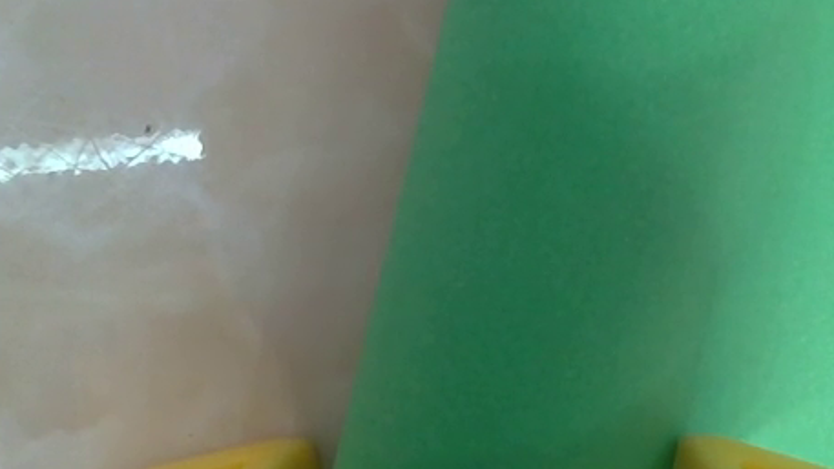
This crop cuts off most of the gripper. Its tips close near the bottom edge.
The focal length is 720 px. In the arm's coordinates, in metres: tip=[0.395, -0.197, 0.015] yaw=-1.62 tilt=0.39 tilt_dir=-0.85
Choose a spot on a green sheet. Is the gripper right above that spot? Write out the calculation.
Green sheet: pixel (699, 126)
Where the gripper would land: (492, 467)
Gap right in the image ≈ 0.020 m
Gap up in the image ≈ 0.045 m
Image right, in the arm's axes = (cos(yaw), sin(yaw)) = (cos(-1.62), sin(-1.62)) = (-0.049, -0.999)
Image up, in the arm's axes = (-sin(yaw), cos(yaw)) = (0.999, -0.049)
Move = gap right · image right + gap up · image up = 0.020 · (-0.049, -0.999) + 0.045 · (0.999, -0.049) = (0.044, -0.022) m
Goal = tip + move = (0.395, -0.197) + (0.044, -0.022) = (0.439, -0.219) m
Length of the move = √(0.044² + (-0.022)²) = 0.049 m
Lined up (within 0.02 m)? 0.049 ≥ 0.02, so no
